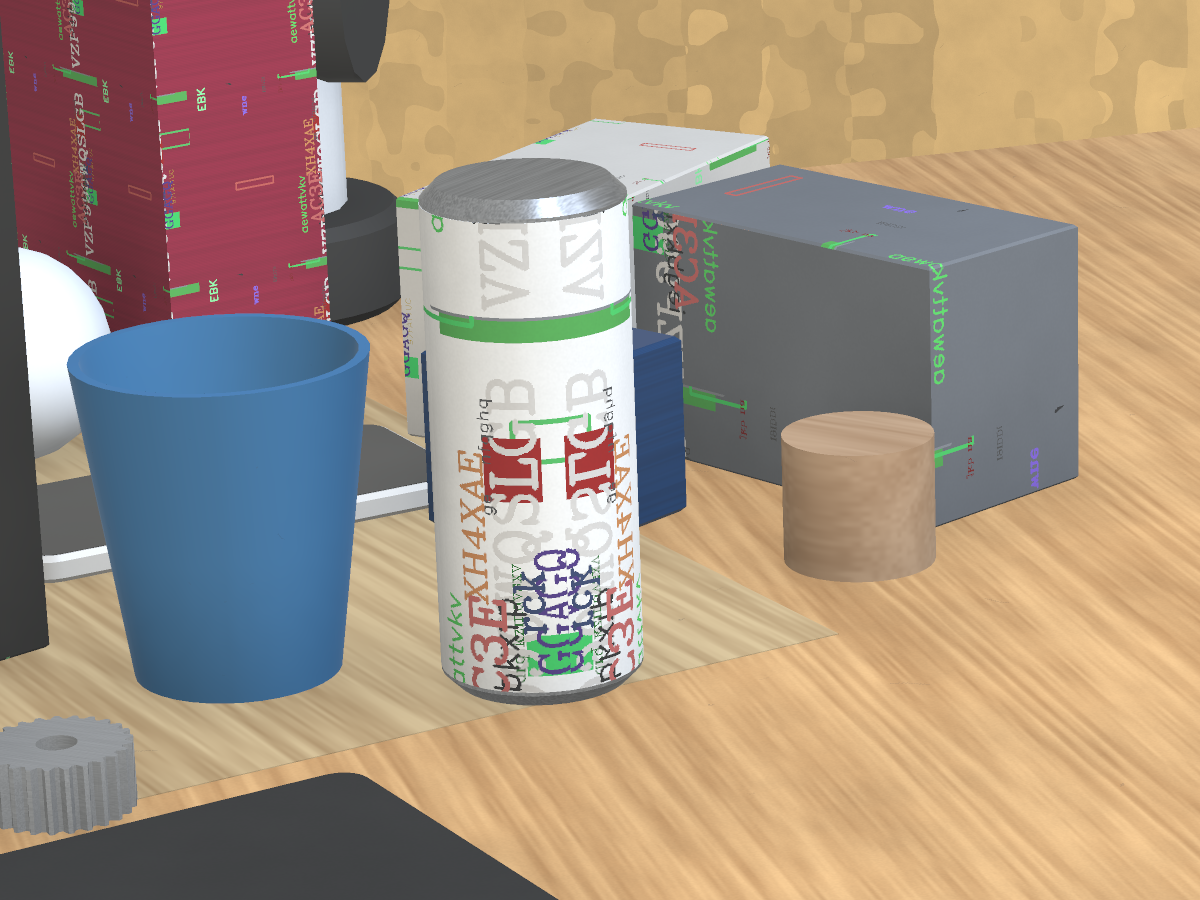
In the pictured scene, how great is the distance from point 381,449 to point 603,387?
0.223 m

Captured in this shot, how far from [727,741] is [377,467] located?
0.772 feet

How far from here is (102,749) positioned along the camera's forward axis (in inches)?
41.09

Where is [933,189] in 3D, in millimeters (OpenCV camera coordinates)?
(126, -98, 1623)

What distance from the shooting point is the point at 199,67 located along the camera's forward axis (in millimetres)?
1301

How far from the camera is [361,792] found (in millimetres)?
1024

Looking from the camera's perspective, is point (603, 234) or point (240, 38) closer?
point (603, 234)

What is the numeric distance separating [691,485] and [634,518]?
174mm

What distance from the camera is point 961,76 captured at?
4181 mm

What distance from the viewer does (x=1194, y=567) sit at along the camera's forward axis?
1195 millimetres

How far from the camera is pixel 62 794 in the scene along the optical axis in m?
1.035

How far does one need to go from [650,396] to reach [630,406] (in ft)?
0.449

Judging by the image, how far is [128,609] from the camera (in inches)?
44.24

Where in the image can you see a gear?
(65, 775)

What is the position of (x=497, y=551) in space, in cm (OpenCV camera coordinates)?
(-2.6, 2.6, 109.4)

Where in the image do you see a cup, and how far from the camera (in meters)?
(227, 496), 1.094 meters

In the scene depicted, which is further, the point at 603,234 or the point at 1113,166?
the point at 1113,166

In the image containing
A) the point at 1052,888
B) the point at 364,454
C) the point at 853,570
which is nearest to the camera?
the point at 1052,888

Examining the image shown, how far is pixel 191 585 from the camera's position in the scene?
1.105 meters
